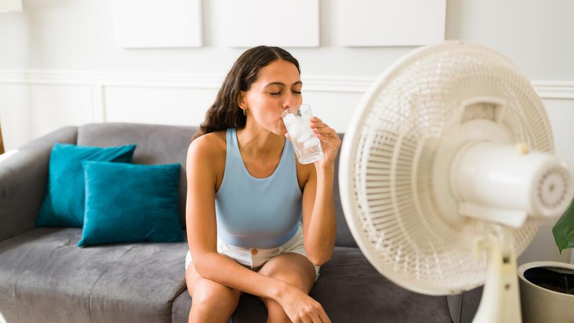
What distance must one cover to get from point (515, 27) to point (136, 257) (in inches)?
69.4

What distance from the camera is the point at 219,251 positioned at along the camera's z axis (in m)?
1.86

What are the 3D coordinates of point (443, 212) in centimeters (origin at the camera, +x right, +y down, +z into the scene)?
(22, 7, 79)

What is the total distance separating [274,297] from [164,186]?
1.00 metres

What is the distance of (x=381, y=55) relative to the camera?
245 cm

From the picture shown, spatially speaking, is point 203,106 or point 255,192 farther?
point 203,106

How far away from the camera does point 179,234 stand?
230 centimetres

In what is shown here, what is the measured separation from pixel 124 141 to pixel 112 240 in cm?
52

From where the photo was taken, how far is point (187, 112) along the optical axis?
2.84m

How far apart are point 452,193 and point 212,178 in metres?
1.05

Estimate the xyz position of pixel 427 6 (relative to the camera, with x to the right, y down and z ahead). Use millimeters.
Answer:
(585, -646, 2305)

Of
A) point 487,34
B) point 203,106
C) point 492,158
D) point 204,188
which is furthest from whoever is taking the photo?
point 203,106

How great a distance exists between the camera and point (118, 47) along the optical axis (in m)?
2.90

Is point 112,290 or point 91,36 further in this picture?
point 91,36

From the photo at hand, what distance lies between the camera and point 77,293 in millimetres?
1921

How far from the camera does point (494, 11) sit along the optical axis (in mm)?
2273

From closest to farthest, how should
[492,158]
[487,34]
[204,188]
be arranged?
[492,158]
[204,188]
[487,34]

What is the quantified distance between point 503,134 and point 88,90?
2626 mm

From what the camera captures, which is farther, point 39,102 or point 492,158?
point 39,102

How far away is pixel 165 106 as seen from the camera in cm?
288

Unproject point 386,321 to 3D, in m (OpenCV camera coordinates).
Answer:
(0.30, 0.48, 1.67)

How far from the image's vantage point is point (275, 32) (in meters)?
2.55

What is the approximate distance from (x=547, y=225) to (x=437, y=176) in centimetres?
179
